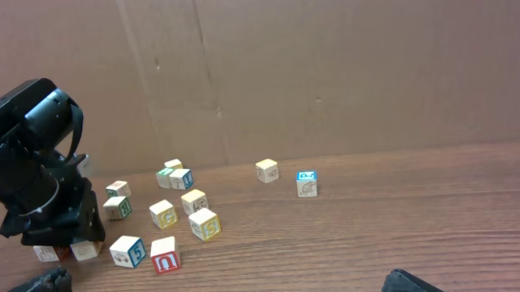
Check whether the width of the cream cube at x=205, y=223 is under 79 millimetres. yes
